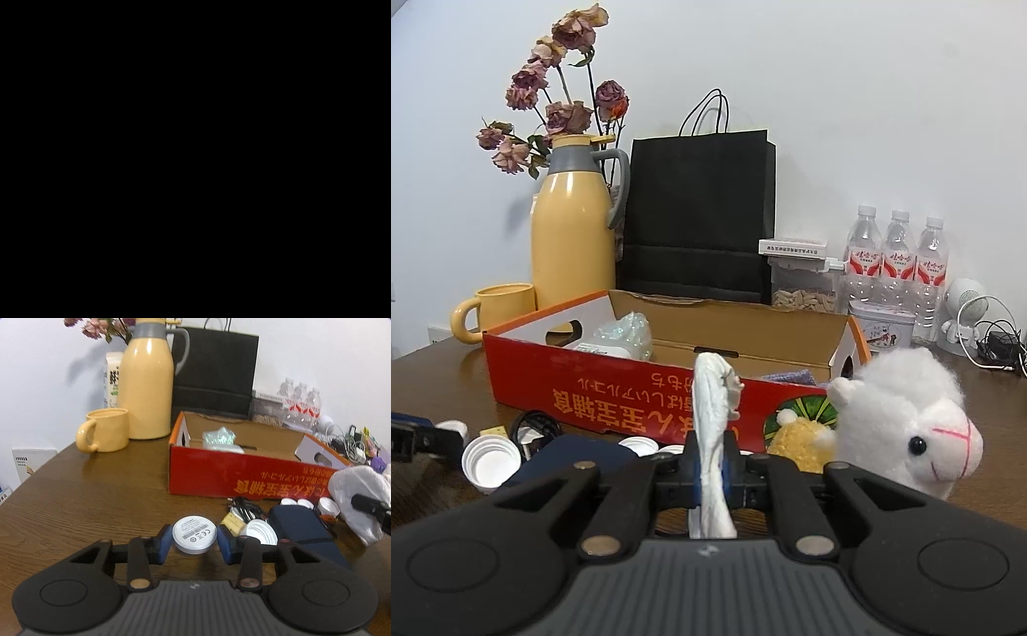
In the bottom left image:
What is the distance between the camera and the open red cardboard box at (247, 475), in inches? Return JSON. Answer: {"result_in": 9.2}
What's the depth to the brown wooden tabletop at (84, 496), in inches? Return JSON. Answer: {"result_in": 9.0}
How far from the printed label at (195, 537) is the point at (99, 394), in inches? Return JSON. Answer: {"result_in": 27.8}
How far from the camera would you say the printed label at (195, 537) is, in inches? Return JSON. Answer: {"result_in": 5.5}
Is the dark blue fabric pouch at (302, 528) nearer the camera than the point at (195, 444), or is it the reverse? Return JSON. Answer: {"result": "dark blue fabric pouch at (302, 528)"}
